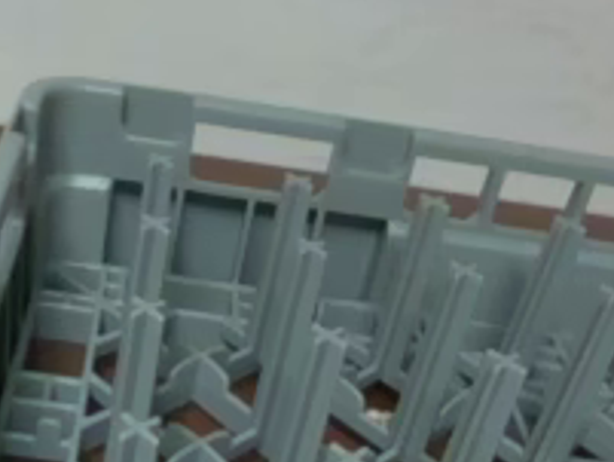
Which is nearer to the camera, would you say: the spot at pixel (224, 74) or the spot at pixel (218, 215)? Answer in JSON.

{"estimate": "spot at pixel (218, 215)"}

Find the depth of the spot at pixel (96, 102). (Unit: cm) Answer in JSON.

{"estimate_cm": 38.8}

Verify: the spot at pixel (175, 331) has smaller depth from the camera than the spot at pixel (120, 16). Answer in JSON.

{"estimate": true}

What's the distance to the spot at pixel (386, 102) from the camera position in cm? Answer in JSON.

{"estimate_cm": 60.5}

